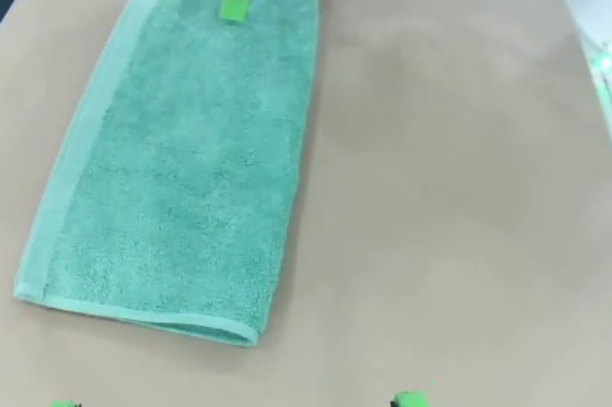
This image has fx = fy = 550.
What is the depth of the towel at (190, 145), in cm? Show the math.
Actual size ≈ 17.9 cm
Edge pixels: (72, 121), (298, 167)
Size in the image = √((298 - 72)² + (167 - 121)²) = 231 px
Distance = focal length · actual size / size in the image = 550 · 17.9 / 231 = 42.6 cm
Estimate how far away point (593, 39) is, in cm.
67.7
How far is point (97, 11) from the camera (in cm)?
46.6
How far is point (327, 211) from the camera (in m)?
0.386
